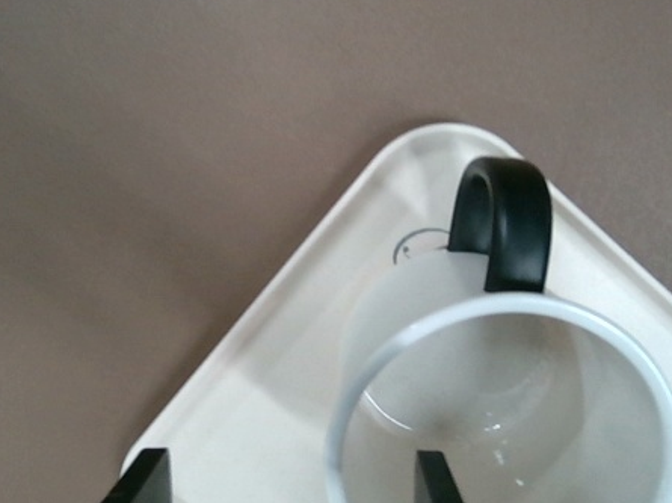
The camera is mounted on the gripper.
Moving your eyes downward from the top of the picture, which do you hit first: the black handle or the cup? the black handle
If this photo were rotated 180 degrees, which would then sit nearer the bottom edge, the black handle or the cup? the black handle
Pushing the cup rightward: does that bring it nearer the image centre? no
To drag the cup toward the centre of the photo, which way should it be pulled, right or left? left
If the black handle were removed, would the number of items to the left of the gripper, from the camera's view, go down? no
